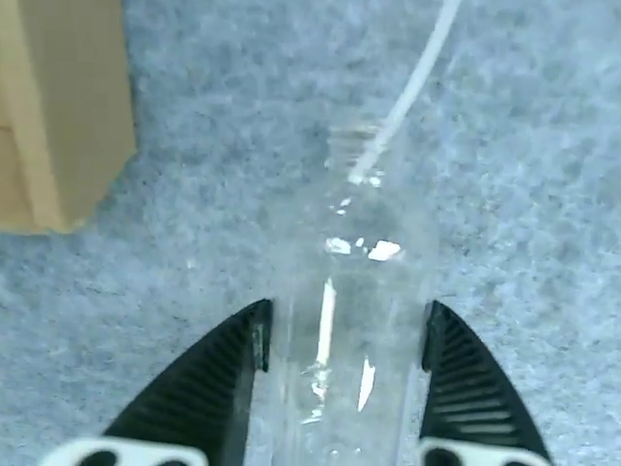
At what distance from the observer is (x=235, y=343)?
108 millimetres

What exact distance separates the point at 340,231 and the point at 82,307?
98 mm

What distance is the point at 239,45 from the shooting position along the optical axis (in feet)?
0.342

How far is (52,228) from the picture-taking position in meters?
0.085

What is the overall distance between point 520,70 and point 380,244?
5.5 cm

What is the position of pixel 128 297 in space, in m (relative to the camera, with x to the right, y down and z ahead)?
(-0.066, 0.022, 0.149)

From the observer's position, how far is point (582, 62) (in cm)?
10.2

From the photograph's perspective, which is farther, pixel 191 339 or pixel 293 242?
pixel 191 339

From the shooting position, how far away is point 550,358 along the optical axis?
155 mm

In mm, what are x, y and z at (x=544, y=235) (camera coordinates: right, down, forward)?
(64, 1, 127)

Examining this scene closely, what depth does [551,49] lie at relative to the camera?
101 millimetres

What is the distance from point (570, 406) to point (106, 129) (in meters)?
0.184

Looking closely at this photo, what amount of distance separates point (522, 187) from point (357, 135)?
0.048 meters

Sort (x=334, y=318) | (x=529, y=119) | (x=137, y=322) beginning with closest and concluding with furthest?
1. (x=529, y=119)
2. (x=334, y=318)
3. (x=137, y=322)

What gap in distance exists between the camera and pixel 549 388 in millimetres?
164

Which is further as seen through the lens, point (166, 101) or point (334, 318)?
point (334, 318)

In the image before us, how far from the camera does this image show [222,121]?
0.375 feet
